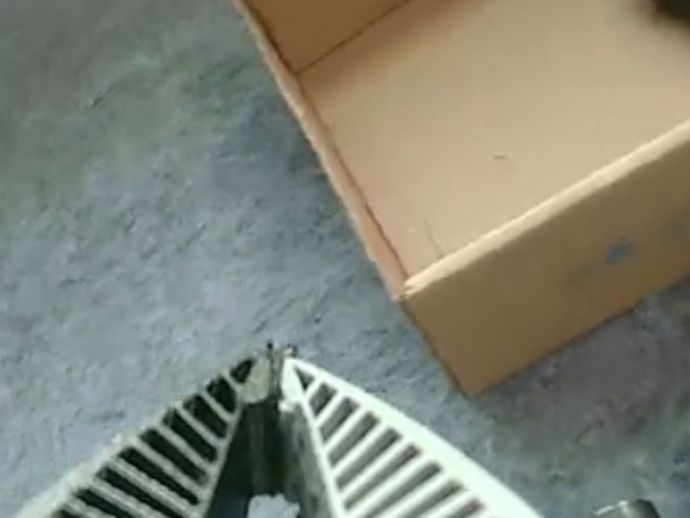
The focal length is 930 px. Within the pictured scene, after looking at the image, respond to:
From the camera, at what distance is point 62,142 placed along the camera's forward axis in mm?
367

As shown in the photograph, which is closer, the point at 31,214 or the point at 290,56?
the point at 290,56

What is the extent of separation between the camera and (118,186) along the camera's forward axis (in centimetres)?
33.9

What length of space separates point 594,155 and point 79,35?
24.5cm

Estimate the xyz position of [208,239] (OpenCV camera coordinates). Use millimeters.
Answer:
(-45, -6, 306)

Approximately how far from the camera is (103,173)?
1.135 ft

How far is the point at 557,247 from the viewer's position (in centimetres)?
20.1

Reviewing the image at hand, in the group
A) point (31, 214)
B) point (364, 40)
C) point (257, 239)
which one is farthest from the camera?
point (31, 214)

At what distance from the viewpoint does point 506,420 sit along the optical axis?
0.231 m

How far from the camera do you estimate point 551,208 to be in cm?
19.3

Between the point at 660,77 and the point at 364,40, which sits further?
the point at 364,40

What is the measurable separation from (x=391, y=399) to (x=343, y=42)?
0.137 meters

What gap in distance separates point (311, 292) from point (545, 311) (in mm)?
82

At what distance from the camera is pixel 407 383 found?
0.247m

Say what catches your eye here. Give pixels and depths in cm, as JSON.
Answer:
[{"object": "box", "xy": [641, 218], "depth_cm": 20.4}]

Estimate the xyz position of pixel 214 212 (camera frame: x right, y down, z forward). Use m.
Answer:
(-0.044, -0.016, 0.311)

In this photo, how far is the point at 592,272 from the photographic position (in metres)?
0.213

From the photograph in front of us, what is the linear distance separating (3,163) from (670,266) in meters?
0.268
